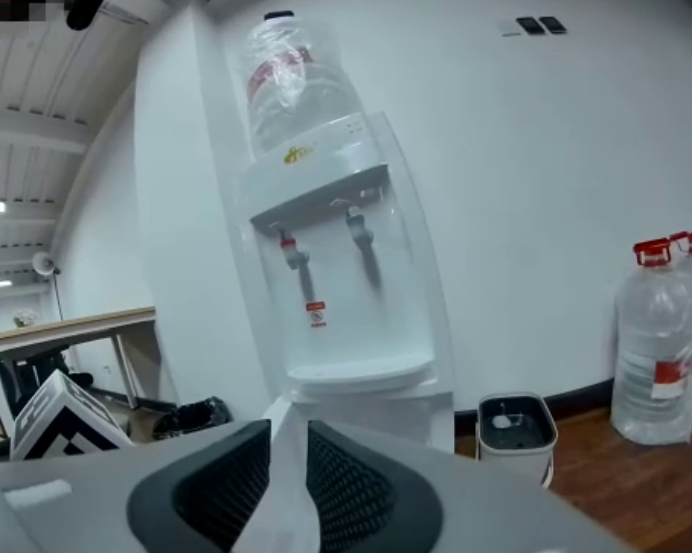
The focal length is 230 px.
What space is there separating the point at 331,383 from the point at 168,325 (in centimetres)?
76.1

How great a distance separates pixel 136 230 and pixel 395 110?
1.583 m

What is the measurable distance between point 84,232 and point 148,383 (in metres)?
1.882

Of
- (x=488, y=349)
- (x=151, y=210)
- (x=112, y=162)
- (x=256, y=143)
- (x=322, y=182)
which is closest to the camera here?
(x=322, y=182)

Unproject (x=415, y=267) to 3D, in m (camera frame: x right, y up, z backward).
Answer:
(0.097, 0.014, -0.327)

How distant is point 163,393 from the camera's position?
1.050 metres

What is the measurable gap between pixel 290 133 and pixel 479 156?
564 mm

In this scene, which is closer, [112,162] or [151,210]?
[151,210]

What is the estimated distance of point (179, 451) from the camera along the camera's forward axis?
0.049m

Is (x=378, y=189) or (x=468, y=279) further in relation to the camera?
(x=468, y=279)

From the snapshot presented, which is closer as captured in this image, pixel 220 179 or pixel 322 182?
pixel 322 182

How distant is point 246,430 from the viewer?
0.082 meters

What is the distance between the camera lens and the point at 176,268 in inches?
26.52

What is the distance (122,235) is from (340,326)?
5.930 ft

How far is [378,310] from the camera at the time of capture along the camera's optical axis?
35.6 centimetres

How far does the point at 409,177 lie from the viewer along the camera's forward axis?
32.2 centimetres

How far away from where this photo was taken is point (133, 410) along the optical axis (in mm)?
1114

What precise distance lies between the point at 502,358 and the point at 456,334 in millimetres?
157

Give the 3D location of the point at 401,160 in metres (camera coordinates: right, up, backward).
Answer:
(0.083, 0.165, -0.321)

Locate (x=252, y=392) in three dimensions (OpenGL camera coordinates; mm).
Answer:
(-274, -351, -593)

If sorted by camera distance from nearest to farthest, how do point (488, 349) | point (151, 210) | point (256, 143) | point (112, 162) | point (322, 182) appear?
point (322, 182)
point (256, 143)
point (488, 349)
point (151, 210)
point (112, 162)

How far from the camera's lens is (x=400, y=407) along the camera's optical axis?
33.0 cm

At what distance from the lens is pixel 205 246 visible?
63.1 cm
